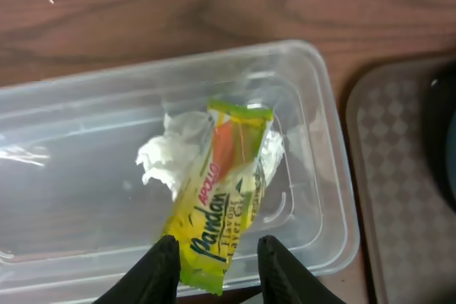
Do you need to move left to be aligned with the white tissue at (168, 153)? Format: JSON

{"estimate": true}

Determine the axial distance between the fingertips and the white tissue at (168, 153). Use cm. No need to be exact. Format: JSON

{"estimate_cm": 14}

